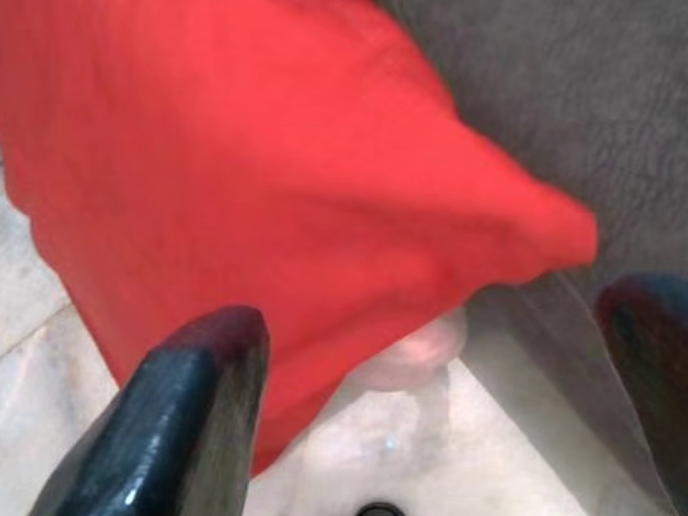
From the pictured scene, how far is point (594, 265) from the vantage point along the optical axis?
22.2 cm

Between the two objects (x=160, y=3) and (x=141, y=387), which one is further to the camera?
(x=160, y=3)

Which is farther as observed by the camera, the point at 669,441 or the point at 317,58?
the point at 317,58

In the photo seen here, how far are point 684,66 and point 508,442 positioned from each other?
490 millimetres

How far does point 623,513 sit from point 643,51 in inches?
21.13

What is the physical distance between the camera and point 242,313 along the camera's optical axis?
0.09 meters

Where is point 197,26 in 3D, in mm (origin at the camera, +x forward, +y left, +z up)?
(244, 60, 95)

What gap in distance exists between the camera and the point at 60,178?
14.51 inches

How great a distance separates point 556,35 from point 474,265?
0.09 metres

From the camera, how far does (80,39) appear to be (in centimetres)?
28.9

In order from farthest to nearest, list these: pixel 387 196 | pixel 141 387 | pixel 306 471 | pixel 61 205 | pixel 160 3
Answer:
1. pixel 306 471
2. pixel 61 205
3. pixel 160 3
4. pixel 387 196
5. pixel 141 387

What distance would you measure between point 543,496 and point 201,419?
62.7 centimetres

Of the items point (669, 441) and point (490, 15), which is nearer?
point (669, 441)

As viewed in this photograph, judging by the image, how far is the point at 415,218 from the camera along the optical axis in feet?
0.70

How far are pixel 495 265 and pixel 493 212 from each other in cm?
2.5

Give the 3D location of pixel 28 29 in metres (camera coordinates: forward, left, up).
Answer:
(0.325, 0.173, 0.125)

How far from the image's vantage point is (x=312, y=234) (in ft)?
0.78

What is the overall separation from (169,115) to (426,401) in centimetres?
46.9

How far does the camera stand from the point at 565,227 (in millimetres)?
207

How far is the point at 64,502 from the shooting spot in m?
0.05

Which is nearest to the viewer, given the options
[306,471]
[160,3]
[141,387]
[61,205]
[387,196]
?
[141,387]

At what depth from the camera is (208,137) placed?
9.72 inches

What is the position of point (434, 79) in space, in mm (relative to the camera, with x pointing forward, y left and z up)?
(224, -34, 68)
